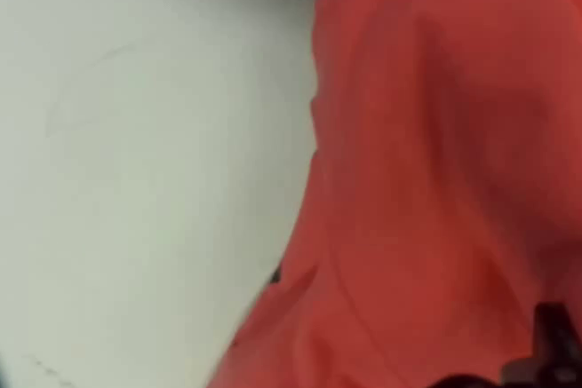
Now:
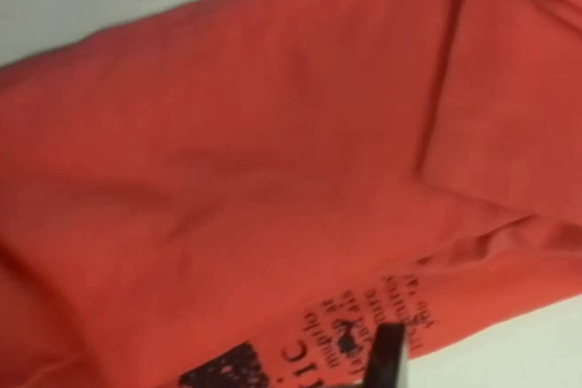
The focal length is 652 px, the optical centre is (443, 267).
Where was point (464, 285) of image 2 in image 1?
out of view
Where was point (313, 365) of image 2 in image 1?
out of view
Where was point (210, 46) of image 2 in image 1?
out of view
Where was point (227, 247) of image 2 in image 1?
out of view
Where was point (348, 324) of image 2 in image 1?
out of view
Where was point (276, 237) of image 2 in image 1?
out of view
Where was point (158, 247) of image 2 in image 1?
out of view
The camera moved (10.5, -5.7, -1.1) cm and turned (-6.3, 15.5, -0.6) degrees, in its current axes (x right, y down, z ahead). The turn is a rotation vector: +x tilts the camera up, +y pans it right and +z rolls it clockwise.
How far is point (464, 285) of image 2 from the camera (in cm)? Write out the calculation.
Match in image 1: out of view, so can't triangulate
Depth ≈ 26.7 cm
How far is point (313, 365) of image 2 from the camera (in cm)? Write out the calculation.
Match in image 1: out of view, so can't triangulate
Depth ≈ 27.4 cm
